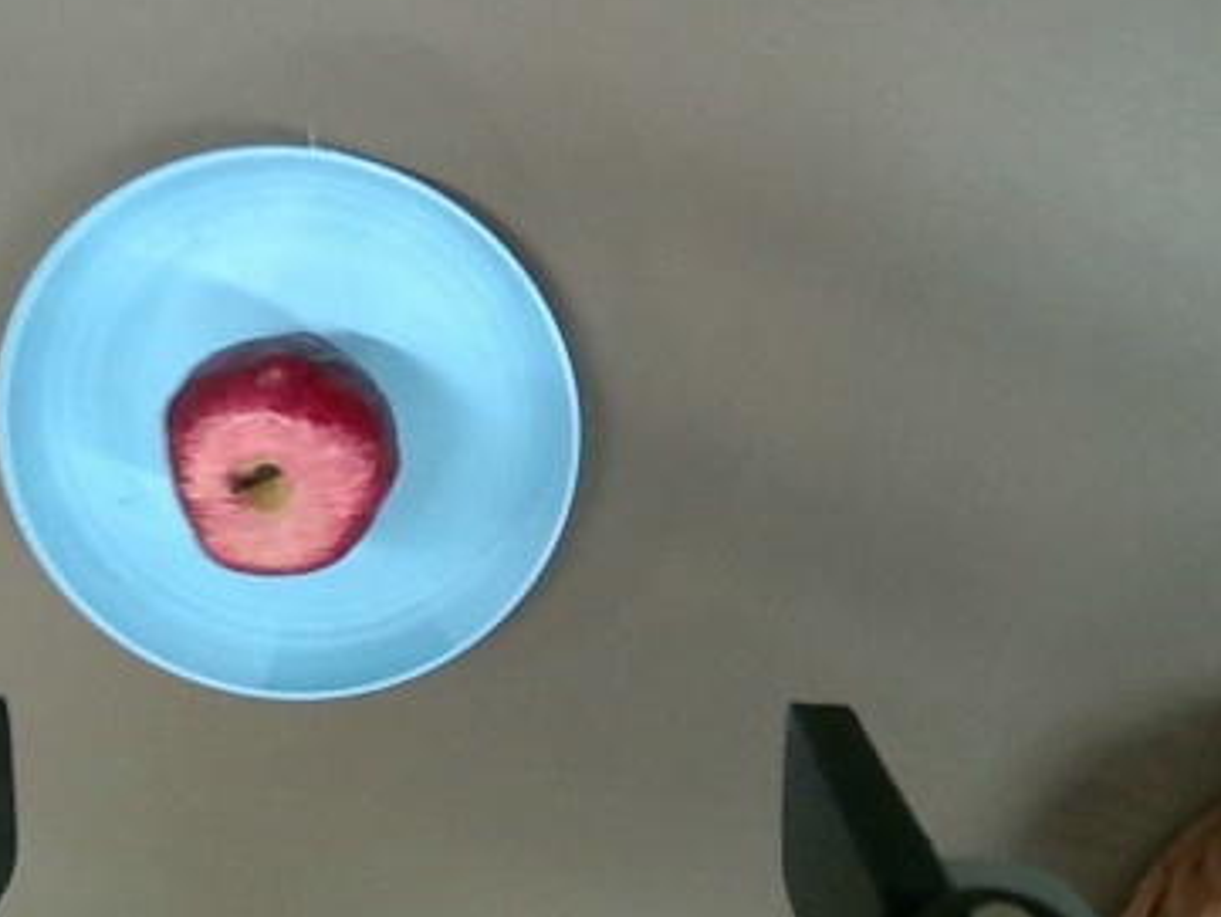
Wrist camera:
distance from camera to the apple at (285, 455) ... 38 centimetres
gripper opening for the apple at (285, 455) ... 7 centimetres
